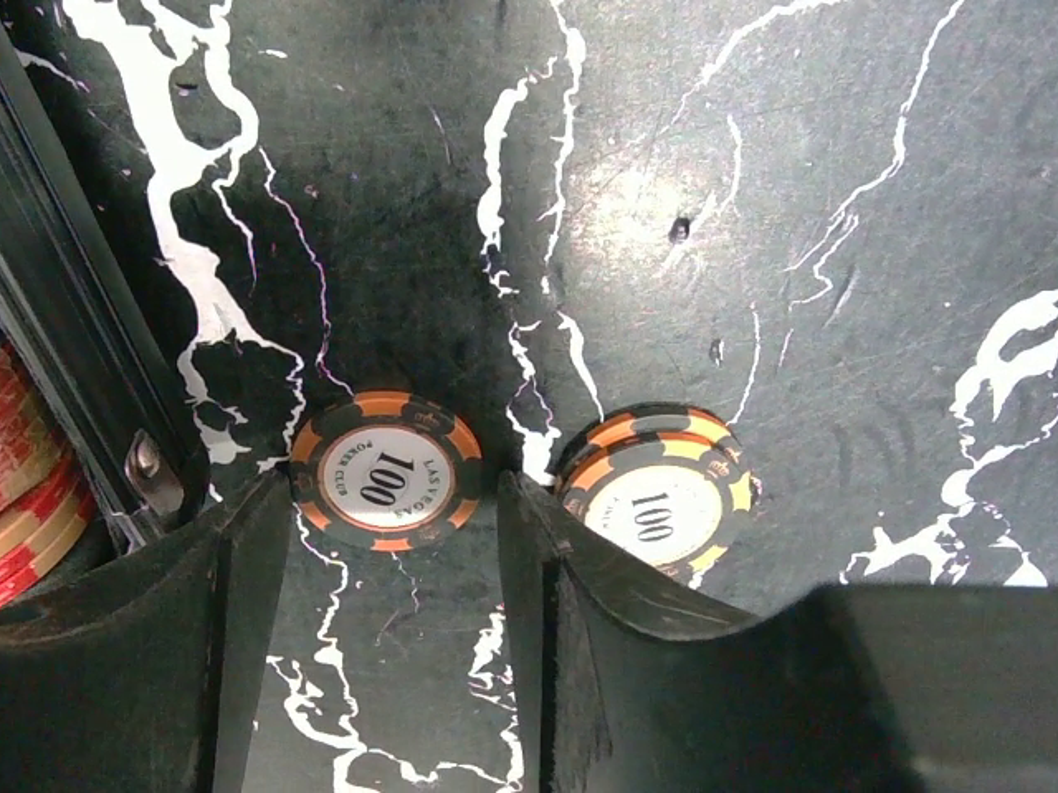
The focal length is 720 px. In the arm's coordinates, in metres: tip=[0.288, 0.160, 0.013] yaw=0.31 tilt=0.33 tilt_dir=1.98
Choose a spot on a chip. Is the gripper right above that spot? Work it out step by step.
Chip: at (387, 458)
Spot straight below the gripper: (388, 488)
Offset right in the image ~ 0.000 m
Offset up in the image ~ 0.009 m
Image right, in the arm's axes = (cos(yaw), sin(yaw)) = (cos(0.31), sin(0.31)) = (0.952, 0.305)
Image up, in the arm's axes = (-sin(yaw), cos(yaw)) = (-0.305, 0.952)
Move = offset right * image right + offset up * image up = 0.000 * (0.952, 0.305) + 0.009 * (-0.305, 0.952) = (-0.003, 0.009) m
Goal = tip + move = (0.288, 0.160) + (-0.003, 0.009) = (0.285, 0.169) m
Distance to move = sqrt((-0.003)**2 + 0.009**2) = 0.009 m
Lined up (within 0.02 m)? 0.009 < 0.02, so yes
